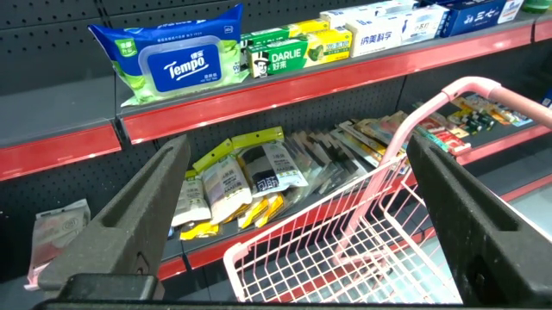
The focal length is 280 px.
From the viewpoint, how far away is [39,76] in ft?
1.627

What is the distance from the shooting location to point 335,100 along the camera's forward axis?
949 mm

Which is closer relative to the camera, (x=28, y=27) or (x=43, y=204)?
(x=28, y=27)

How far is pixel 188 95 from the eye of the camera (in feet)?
1.403

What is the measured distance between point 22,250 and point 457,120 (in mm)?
1315

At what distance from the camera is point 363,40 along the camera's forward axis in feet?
1.777

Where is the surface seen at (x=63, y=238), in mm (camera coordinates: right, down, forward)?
(-516, 207, 674)

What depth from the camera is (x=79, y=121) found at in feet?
1.277

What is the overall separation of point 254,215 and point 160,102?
44.1 cm

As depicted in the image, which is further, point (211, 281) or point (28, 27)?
point (211, 281)

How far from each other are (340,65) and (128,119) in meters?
0.364

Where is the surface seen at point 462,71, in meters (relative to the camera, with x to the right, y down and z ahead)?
(0.725, -0.323, 1.110)

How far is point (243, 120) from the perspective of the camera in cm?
85.1

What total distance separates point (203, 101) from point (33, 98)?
10.67 inches

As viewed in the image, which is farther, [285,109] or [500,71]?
[500,71]

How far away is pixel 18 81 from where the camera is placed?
1.584 ft

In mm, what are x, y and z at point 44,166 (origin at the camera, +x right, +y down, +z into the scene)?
(-313, 18, 376)

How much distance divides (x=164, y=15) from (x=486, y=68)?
1.215 m

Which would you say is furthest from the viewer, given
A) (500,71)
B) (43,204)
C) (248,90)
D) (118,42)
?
(500,71)

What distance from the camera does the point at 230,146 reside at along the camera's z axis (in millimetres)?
840

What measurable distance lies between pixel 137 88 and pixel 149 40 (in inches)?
2.73

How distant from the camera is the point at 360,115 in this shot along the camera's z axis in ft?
3.441

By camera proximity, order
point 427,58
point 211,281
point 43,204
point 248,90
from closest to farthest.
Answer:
point 248,90 → point 427,58 → point 43,204 → point 211,281
